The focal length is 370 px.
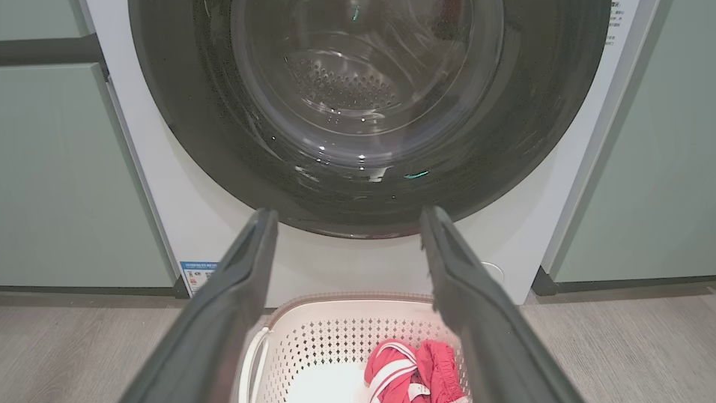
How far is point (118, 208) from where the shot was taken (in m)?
0.543

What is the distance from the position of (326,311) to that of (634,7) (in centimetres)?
54.3

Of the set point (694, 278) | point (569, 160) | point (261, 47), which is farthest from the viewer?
point (694, 278)

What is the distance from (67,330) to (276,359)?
0.464m

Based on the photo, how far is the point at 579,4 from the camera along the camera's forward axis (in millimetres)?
341

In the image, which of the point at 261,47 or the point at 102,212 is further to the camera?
the point at 102,212

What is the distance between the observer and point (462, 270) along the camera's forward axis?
8.5 centimetres

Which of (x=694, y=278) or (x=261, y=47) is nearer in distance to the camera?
(x=261, y=47)

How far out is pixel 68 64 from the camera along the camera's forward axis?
41.3 centimetres

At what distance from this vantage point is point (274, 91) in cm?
45.6

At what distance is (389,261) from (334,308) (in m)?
0.117

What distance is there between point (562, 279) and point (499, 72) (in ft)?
1.409

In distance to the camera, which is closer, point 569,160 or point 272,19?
point 272,19

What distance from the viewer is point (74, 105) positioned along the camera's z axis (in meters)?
0.442

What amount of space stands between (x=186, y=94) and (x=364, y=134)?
0.224m

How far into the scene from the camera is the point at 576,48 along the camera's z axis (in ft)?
1.197

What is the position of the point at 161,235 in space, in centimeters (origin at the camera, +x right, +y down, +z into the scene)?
(-30.8, 5.3, 58.3)

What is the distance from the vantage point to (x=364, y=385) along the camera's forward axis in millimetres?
592

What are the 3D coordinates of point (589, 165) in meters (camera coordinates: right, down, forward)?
(0.332, -0.051, 0.523)

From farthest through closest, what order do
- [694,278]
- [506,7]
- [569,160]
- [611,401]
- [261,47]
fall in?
[694,278] > [611,401] > [569,160] > [261,47] > [506,7]

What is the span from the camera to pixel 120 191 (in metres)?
0.524

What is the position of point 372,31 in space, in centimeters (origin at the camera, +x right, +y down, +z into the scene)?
(1.7, -19.9, 41.9)

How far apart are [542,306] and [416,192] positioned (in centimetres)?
43.0
